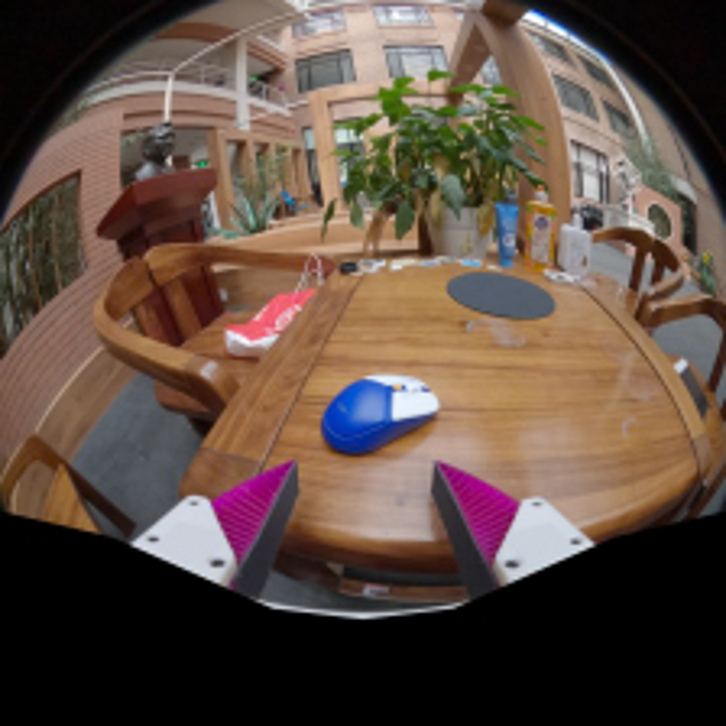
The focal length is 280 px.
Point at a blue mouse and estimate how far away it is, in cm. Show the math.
Location: (371, 413)
Endpoints: (362, 380), (391, 438)
Size in the image = sqrt((391 - 362)^2 + (438 - 380)^2) = 65 px
Actual size ≈ 5.6 cm
Distance = focal length * actual size / size in the image = 280 * 5.6 / 65 = 24.1 cm
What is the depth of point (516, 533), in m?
0.077
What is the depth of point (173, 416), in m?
1.113
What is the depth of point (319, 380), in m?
0.323
